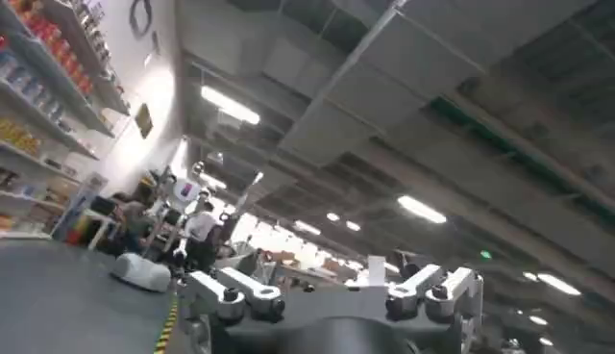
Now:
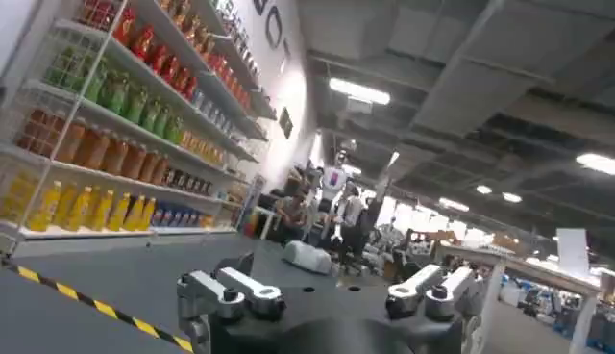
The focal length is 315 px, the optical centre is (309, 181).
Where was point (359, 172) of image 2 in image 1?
[224, 187]
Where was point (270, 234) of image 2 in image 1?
[102, 243]
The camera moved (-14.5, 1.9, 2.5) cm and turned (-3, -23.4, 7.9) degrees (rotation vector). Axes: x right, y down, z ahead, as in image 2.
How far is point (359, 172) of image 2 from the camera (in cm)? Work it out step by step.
In image 1: (224, 187)
Lens distortion: small
With the camera's turn undone = (224, 187) rotated by (3, 23.4, -7.9) degrees = (355, 173)
Shift in x = 355 - 359 = -4 px, too small to triangulate
Estimated depth ~ 648.7 cm
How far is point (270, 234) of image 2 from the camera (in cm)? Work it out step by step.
In image 1: (102, 243)
Lens distortion: small
With the camera's turn undone = (102, 243) rotated by (3, 23.4, -7.9) degrees = (262, 233)
Shift in x = 262 - 270 = -8 px, too small to triangulate
Estimated depth ~ 437.8 cm
